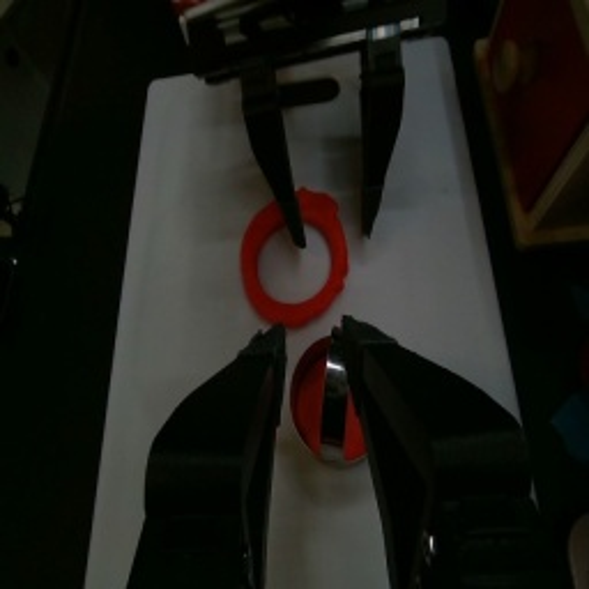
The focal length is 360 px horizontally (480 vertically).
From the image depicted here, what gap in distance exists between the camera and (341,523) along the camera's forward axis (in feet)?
0.713

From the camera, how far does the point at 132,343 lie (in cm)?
27.5

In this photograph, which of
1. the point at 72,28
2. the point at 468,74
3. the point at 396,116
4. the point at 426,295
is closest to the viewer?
the point at 396,116

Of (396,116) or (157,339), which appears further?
(157,339)

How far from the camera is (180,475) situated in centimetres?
7.0

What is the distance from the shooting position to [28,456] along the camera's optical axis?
0.849 ft

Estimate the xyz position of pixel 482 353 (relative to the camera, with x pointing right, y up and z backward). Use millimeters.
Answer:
(125, -29, -236)

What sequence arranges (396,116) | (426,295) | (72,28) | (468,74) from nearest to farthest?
(396,116) < (426,295) < (468,74) < (72,28)

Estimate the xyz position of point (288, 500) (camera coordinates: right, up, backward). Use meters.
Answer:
(-0.002, -0.097, -0.225)

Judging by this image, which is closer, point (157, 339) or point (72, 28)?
point (157, 339)

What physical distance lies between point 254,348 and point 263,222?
174 millimetres

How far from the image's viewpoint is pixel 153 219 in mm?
309

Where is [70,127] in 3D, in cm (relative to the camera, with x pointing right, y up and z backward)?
(-22.3, 12.6, -35.9)

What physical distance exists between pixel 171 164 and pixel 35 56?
22.5 centimetres

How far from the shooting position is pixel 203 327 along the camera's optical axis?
271 millimetres

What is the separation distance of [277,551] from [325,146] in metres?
0.233

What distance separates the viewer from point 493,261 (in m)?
0.255

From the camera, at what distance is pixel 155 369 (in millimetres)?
266

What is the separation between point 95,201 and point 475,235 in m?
0.320

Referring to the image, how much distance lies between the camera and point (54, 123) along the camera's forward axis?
36.4cm

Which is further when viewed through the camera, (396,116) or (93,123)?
(93,123)

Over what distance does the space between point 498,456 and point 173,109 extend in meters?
0.354

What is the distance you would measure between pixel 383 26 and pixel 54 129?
337 mm
